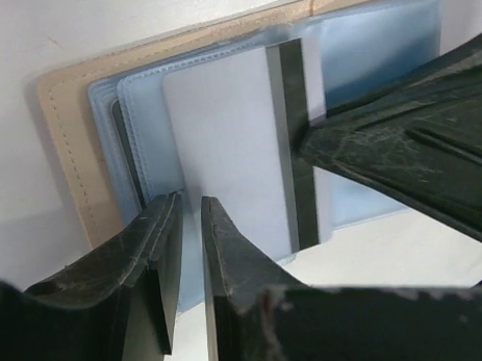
What's the sideways correction so the jaws line up with the credit card near x=224, y=139 (millimetres)? A rough figure will do.
right: 12 millimeters

my fingertips and the beige cover near x=62, y=139, less than 20 millimeters apart? True or false?
false

What is the forward (approach-axis) distance from the jaw tips to the credit card near x=224, y=139 (millimetres)? A rough figure will do.
~22 millimeters

